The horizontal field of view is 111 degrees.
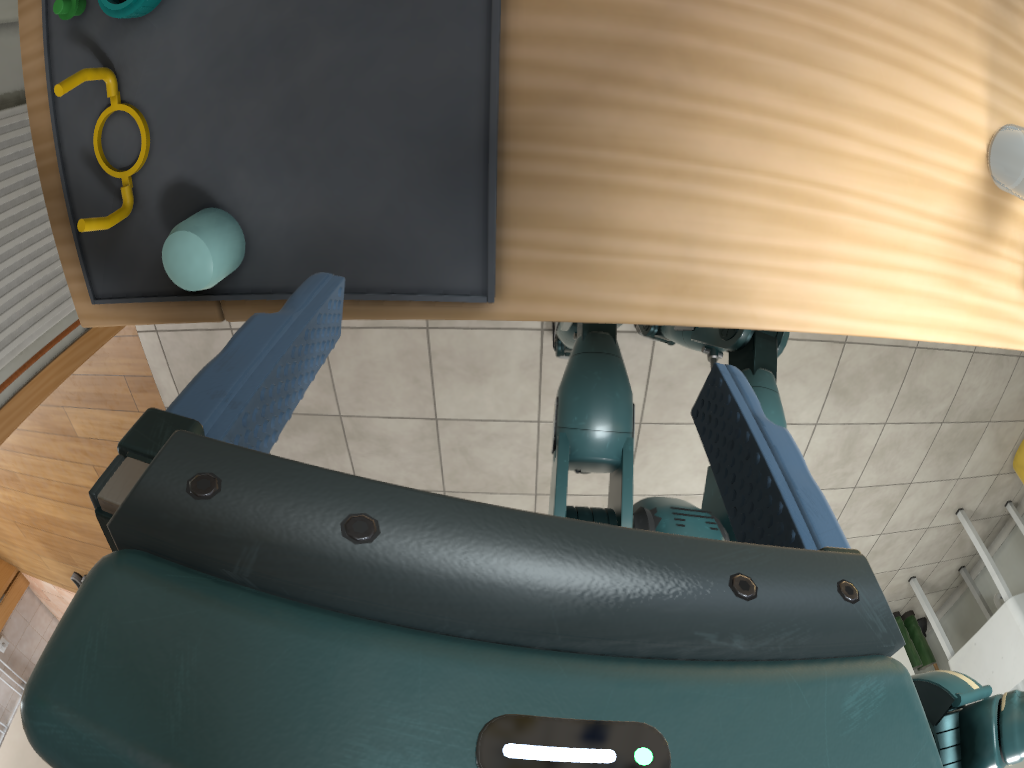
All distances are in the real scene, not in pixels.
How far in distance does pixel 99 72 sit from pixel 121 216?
11.5cm

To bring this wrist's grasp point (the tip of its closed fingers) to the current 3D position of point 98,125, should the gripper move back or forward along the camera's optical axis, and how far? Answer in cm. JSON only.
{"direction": "forward", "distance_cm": 13.4}

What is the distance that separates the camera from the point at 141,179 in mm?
318

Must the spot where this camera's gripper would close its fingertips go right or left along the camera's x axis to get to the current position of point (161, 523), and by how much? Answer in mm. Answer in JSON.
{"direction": "left", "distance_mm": 46}

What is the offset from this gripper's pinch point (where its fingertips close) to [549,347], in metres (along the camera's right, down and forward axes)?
(0.095, -0.087, 1.253)

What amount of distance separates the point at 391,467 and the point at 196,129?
1454mm

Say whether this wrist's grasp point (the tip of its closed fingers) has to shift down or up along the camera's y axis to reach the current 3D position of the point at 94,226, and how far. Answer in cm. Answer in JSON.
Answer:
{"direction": "up", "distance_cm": 10.3}

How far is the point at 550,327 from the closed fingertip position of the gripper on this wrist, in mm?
1231

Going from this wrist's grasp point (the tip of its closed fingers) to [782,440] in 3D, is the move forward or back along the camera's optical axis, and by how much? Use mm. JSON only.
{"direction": "back", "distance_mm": 31}

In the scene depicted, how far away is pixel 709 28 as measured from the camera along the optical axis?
26.5 cm

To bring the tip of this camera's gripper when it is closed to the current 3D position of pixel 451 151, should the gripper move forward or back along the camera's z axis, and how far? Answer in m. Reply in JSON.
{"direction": "forward", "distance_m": 0.161}

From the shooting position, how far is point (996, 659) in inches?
50.81

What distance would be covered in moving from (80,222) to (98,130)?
0.283ft

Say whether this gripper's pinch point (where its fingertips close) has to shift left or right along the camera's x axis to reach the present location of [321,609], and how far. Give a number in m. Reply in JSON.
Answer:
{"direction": "left", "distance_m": 0.025}

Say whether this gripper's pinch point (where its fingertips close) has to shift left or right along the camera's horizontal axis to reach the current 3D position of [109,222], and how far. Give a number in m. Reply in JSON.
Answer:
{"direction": "left", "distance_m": 0.305}

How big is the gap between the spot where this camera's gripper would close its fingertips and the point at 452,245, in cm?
21.9

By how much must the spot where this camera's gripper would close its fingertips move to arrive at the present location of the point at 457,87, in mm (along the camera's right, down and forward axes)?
(-39, -173, 138)

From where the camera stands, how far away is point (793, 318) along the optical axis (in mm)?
375

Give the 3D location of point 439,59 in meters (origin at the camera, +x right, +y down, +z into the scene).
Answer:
(-0.045, -0.200, 0.280)

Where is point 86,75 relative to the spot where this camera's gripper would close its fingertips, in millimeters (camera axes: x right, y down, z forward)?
(-302, -205, 84)
